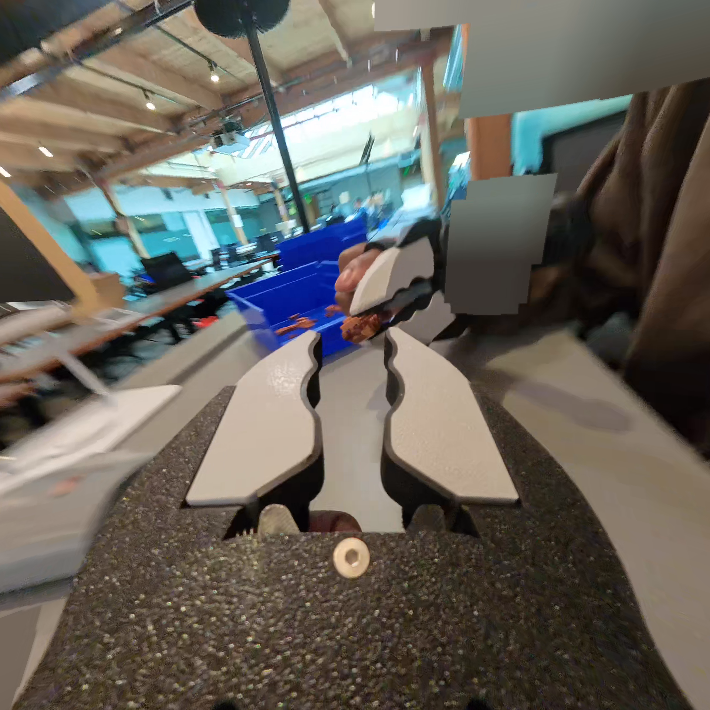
Q1. i need the depth for the surface at [242, 41]
Give it in centimeters. Use a full sentence.
A1. From the look of it, the surface at [242, 41] is 397.5 centimetres from the camera.

Q2. Of the two, the surface at [380, 332] and the surface at [234, 445], which is closest to the camera? Use a full sentence.
A2. Of the two, the surface at [380, 332] and the surface at [234, 445], the one nearest the camera is the surface at [234, 445].

Q3. Depth estimate for the surface at [383, 521], please. Give it in centimeters. Use a full sentence.
A3. Along the camera's viewing axis, the surface at [383, 521] is 20.1 centimetres out.

Q4. what's the real distance the surface at [669, 384] to the surface at [242, 41]
Give it in centimeters. Use a full sentence.
A4. Measured point to point, the surface at [669, 384] and the surface at [242, 41] are 589.1 centimetres apart.

Q5. What distance is the surface at [115, 479] from the camera at (centimeters)? Use a full sentence.
A5. The estimated depth of the surface at [115, 479] from the camera is 22.6 centimetres.

Q6. Next: the surface at [178, 329] or the surface at [669, 384], which is closer to the camera? Use a full sentence.
A6. Between the surface at [178, 329] and the surface at [669, 384], the one closer to the camera is the surface at [669, 384].

Q7. what is distance between the surface at [234, 445] and the surface at [178, 329]
Give it in centimeters. Use a full sentence.
A7. The surface at [178, 329] lies at a distance from the surface at [234, 445] of about 271.3 centimetres.

